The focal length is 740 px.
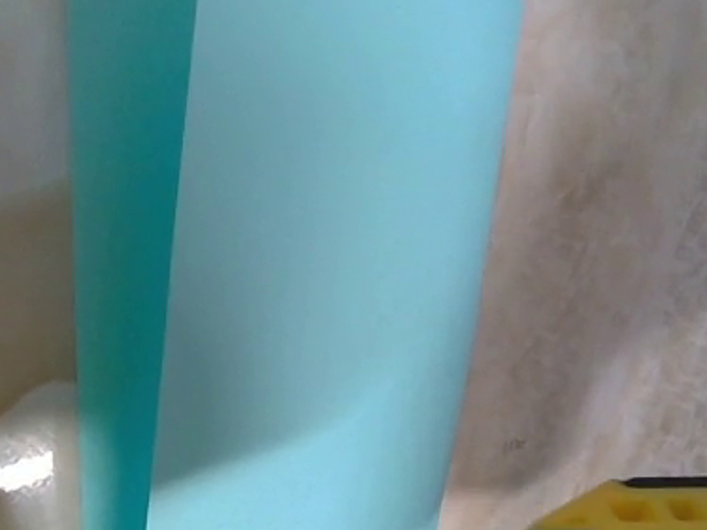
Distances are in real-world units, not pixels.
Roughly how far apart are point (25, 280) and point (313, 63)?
0.051 metres

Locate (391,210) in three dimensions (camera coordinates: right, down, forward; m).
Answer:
(0.006, -0.009, 0.133)

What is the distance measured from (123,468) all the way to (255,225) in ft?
0.130

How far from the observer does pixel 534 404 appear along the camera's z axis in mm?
217

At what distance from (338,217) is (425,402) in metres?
0.056

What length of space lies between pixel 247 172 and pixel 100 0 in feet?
0.099

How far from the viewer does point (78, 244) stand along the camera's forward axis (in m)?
0.087

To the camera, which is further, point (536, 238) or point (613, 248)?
point (613, 248)

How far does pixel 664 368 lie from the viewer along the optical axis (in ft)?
1.052

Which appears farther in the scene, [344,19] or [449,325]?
[449,325]

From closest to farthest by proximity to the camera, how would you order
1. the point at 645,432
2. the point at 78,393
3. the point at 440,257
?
1. the point at 78,393
2. the point at 440,257
3. the point at 645,432

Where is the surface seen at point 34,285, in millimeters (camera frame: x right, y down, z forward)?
(-37, 2, 83)

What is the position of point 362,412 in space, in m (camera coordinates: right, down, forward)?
(0.002, 0.028, 0.141)

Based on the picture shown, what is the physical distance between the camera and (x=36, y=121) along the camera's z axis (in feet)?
0.261

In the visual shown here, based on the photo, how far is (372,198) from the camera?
5.01 inches

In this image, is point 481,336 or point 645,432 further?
point 645,432

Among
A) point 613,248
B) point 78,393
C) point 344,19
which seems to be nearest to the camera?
point 78,393

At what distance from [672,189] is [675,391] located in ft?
0.391

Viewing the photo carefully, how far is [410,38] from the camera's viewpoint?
0.124 m

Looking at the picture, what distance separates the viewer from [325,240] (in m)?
0.120

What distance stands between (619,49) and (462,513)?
0.126m

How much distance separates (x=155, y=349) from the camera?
0.328ft

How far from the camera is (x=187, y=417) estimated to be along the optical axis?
0.105m
